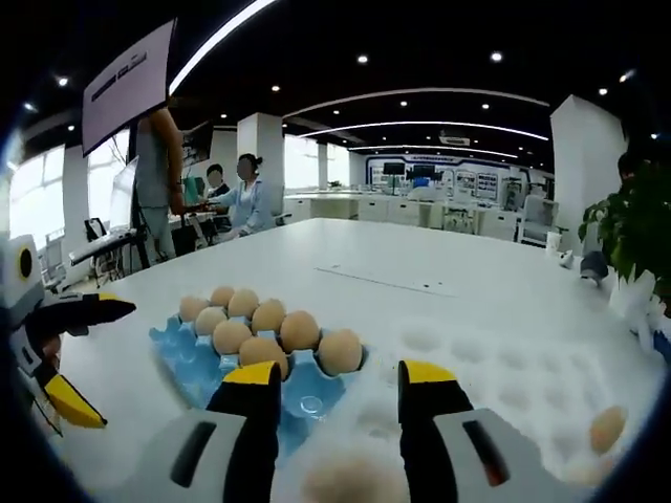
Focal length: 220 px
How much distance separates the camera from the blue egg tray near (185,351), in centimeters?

About 19.0 centimeters from the camera.

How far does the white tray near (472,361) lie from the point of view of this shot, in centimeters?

16.8 centimeters or so.

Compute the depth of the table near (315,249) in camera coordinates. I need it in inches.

24.9 inches.

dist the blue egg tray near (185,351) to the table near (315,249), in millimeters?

approx 474 millimeters

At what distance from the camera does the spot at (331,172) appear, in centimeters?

Around 578.6 centimeters.

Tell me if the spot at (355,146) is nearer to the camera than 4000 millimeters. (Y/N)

N

